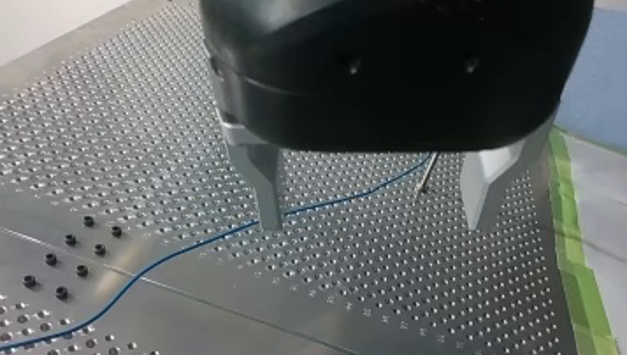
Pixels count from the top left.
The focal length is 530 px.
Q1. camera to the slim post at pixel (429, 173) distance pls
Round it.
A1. 0.74 metres

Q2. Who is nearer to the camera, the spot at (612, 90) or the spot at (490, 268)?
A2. the spot at (490, 268)

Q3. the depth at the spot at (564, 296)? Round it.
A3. 0.64 metres

